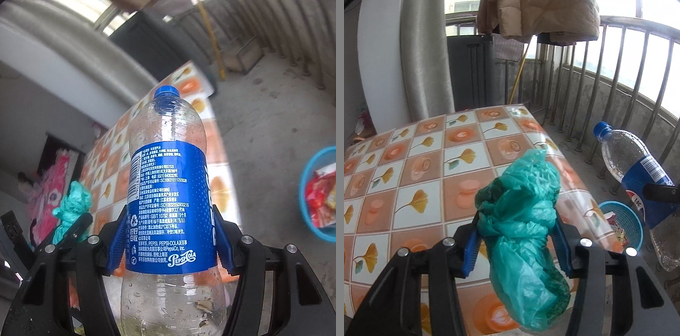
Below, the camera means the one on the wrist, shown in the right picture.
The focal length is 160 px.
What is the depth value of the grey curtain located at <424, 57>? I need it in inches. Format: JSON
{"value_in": 23.0}
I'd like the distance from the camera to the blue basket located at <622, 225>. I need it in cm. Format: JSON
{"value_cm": 53.9}
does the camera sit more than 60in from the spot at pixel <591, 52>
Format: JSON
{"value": false}
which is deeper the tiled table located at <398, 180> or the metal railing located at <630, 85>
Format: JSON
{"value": "metal railing"}
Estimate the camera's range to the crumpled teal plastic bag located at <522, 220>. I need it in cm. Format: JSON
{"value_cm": 8.6}
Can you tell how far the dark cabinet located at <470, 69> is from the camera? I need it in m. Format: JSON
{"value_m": 0.774}
